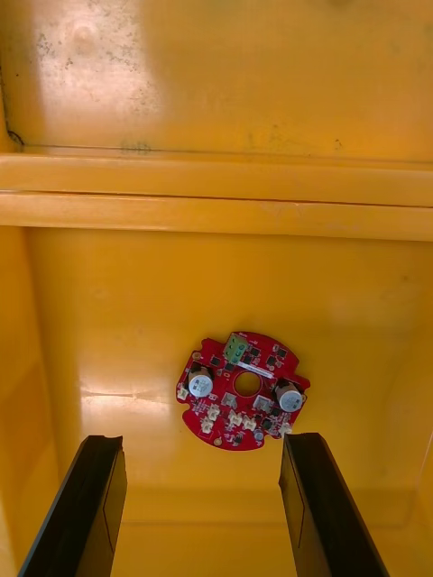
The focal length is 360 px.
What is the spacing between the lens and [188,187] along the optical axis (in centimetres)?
15.3

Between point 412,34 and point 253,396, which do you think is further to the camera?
point 253,396

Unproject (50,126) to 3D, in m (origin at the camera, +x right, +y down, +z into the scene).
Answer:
(-0.092, -0.089, 0.204)

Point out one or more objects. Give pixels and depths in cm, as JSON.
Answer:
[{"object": "board", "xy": [243, 390], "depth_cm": 25.7}]

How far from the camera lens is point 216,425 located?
25.6 centimetres

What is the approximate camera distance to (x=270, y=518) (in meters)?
0.31

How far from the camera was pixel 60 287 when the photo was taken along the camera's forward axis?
0.774 ft

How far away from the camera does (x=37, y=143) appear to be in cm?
20.7

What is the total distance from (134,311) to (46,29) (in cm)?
16.9

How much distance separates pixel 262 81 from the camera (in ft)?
0.65

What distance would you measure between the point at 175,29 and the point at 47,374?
239 mm

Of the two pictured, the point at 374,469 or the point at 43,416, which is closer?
the point at 43,416

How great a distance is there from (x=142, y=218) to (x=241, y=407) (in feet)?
0.53

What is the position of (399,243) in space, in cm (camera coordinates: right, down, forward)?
(12.4, -2.3, 22.8)

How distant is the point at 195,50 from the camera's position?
0.631 ft

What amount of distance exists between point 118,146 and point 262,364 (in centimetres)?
17.0

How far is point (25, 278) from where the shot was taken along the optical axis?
227 mm
